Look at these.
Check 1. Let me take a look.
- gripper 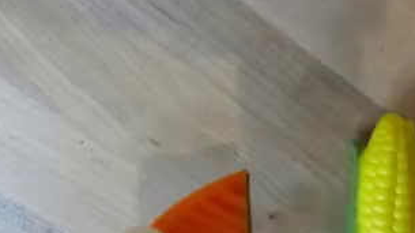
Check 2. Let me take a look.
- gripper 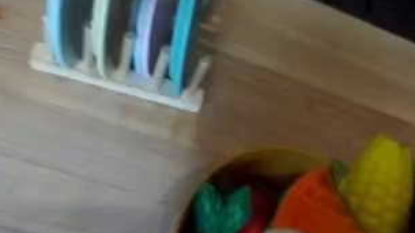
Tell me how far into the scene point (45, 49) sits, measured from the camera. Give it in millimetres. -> It's roughly 380 mm from the lens.
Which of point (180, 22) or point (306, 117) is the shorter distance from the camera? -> Closer: point (180, 22)
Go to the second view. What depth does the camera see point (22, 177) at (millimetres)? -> Around 354 mm.
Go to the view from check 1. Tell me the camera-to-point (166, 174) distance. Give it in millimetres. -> Looks like 241 mm.
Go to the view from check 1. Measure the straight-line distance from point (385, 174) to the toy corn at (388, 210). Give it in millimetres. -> Approximately 16 mm.
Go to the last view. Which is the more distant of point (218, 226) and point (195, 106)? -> That would be point (195, 106).
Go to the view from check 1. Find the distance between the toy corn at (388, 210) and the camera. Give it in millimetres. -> It's 213 mm away.
